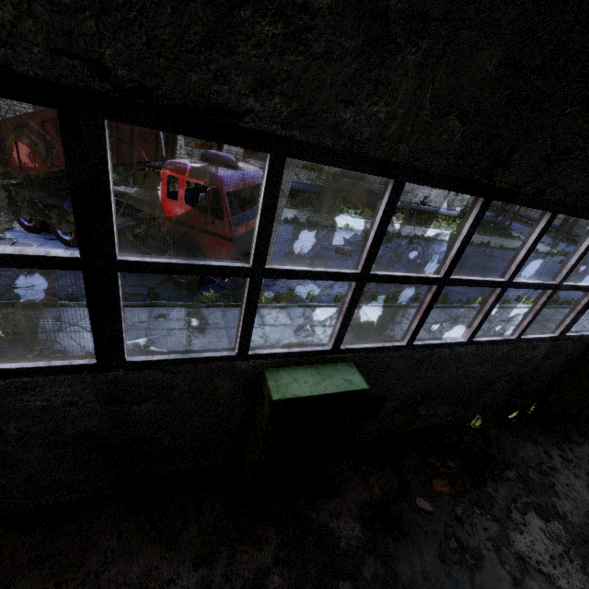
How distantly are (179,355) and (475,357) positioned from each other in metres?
5.03

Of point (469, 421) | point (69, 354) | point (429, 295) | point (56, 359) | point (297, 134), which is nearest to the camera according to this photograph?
point (297, 134)

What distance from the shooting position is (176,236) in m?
8.35

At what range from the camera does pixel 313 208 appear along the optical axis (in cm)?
2228

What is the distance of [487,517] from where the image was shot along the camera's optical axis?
5277 mm

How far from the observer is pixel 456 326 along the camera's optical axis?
449 inches

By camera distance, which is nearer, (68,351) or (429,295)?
(429,295)

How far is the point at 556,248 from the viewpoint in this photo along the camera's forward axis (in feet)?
103

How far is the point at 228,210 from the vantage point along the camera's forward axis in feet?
25.1

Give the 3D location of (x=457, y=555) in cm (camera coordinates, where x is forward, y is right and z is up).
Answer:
(468, 259, -414)

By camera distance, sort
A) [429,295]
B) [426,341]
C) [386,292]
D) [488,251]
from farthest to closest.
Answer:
[488,251] → [386,292] → [426,341] → [429,295]

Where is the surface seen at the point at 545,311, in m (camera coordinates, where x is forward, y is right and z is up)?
(14.88, 12.67, -0.86)

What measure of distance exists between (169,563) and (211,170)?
25.1 ft

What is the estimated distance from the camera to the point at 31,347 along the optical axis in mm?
6312

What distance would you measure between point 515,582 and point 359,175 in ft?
131

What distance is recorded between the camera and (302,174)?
26.3 metres

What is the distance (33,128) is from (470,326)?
1174cm

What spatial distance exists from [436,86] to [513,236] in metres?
34.6

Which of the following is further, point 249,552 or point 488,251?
point 488,251

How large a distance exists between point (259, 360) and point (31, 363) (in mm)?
2269

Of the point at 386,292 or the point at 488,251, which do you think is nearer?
the point at 386,292

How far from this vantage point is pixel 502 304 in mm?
14414

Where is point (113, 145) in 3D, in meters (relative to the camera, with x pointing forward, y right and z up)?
(8.00, -4.91, 4.04)
